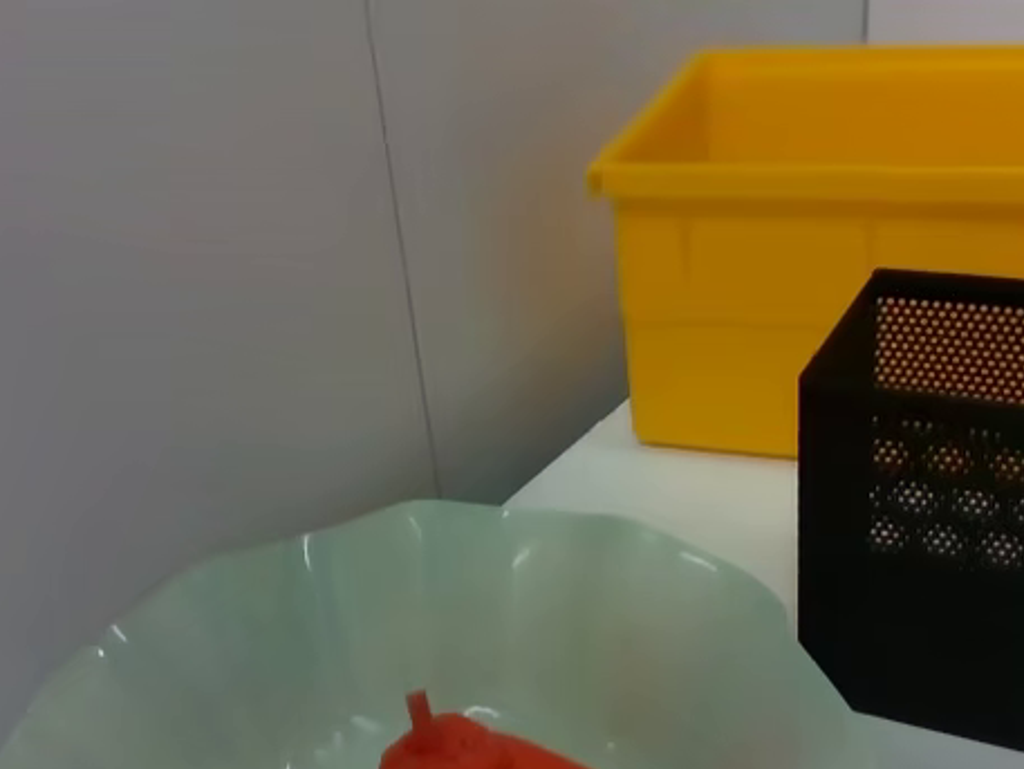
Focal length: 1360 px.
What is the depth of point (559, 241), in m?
0.576
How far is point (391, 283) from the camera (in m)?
0.496
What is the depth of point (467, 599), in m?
0.414
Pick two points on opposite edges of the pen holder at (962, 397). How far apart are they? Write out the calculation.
Real size ≈ 12.6 cm
Edges: (911, 722), (981, 279)
Size in the image = sqrt((981 - 911)^2 + (722 - 279)^2) = 448 px
